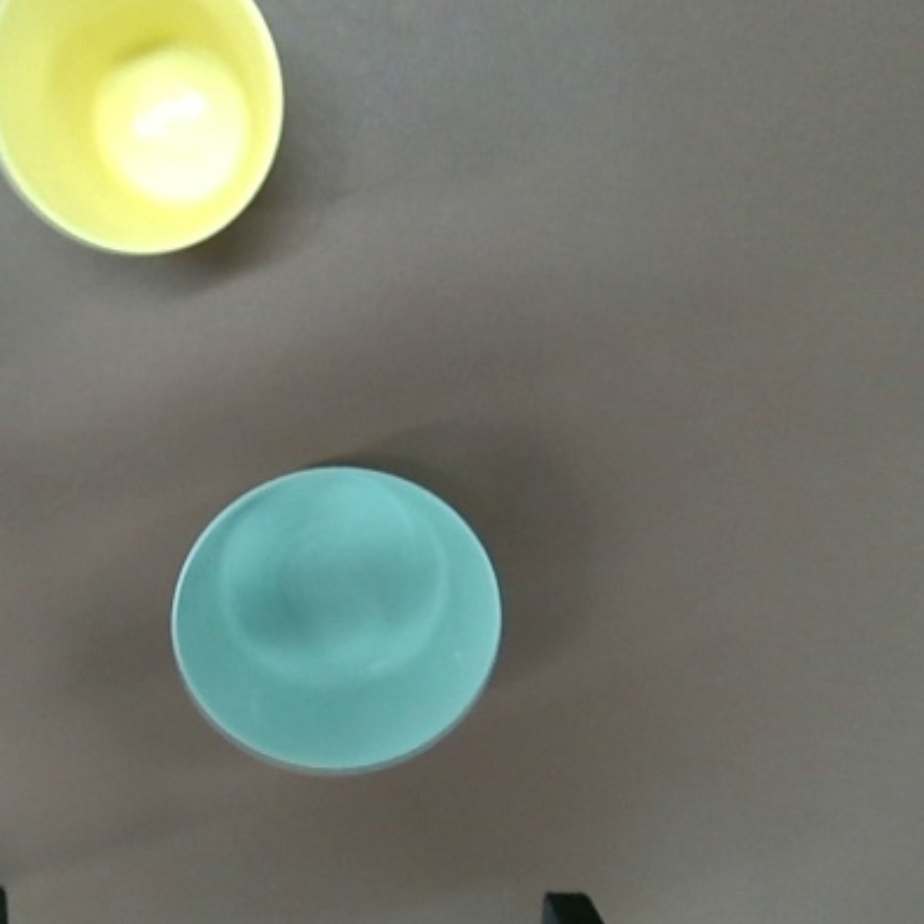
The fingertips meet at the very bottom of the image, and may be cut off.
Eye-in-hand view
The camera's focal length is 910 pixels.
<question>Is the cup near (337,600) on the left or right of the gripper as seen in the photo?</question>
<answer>right</answer>
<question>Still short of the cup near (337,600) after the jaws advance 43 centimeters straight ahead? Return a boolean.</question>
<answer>False</answer>
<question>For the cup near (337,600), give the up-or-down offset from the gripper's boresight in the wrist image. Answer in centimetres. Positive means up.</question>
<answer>2.9</answer>
